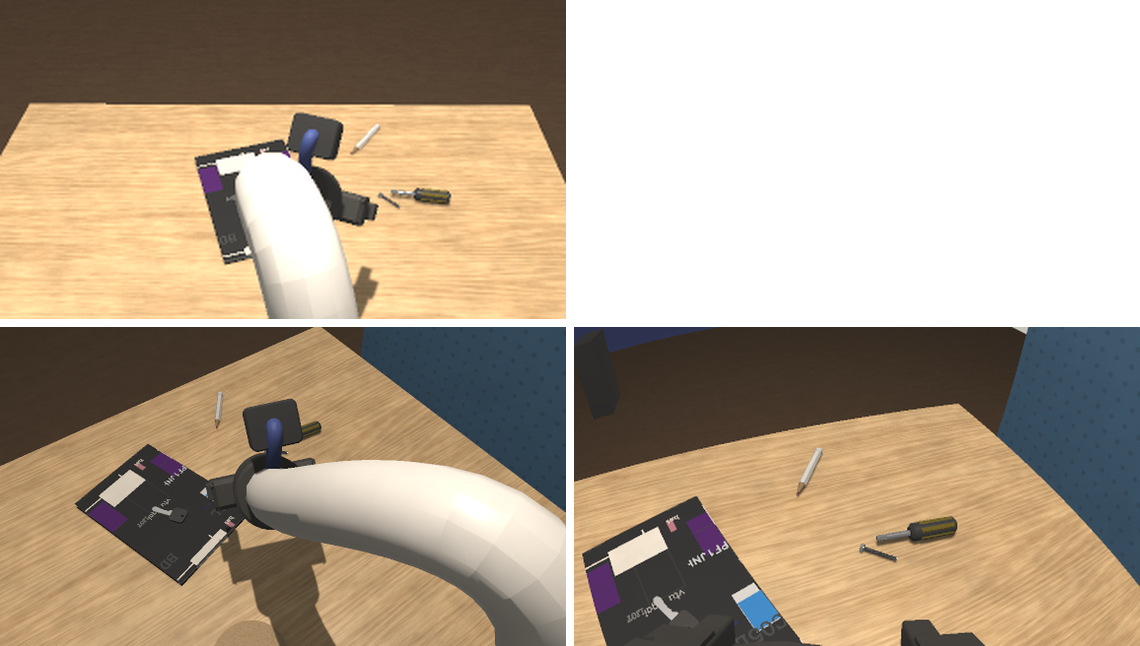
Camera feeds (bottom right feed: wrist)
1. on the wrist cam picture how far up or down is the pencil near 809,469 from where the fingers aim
Up 0.097 m
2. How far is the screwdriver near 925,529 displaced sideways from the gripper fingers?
Right 0.095 m
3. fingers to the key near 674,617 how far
0.172 m
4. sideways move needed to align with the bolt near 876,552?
Right 0.046 m
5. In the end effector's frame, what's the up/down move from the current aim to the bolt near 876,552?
Up 0.012 m
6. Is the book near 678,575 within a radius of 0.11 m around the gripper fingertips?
No
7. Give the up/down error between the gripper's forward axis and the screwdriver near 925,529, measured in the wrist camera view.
Up 0.032 m
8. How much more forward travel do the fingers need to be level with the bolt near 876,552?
0.177 m
